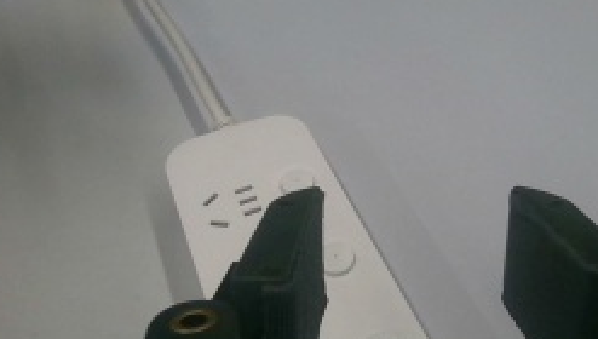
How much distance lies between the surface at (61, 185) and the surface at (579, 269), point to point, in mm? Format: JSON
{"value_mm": 265}

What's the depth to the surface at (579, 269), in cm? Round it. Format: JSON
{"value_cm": 7}

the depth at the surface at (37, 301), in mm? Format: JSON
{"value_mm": 238}

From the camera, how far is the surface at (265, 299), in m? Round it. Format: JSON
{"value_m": 0.07}

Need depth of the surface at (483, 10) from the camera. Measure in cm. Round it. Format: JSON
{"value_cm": 36}

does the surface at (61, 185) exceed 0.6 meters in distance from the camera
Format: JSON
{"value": false}

